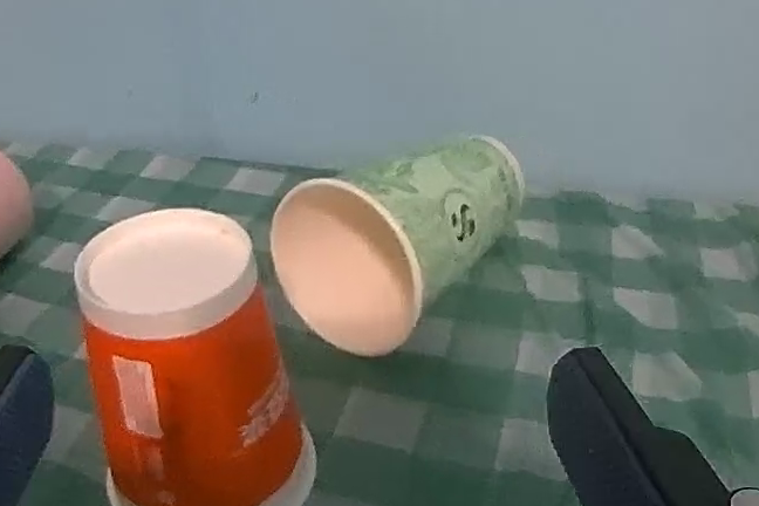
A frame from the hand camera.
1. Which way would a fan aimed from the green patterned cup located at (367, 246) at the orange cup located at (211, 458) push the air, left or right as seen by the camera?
left
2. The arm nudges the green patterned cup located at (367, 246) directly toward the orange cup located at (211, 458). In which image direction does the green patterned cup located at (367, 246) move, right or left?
left
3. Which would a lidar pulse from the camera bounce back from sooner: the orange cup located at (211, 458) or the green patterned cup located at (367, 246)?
the orange cup
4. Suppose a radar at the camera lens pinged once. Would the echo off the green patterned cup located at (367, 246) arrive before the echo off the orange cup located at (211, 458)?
no
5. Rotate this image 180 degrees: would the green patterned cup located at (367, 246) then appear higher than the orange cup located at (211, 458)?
no
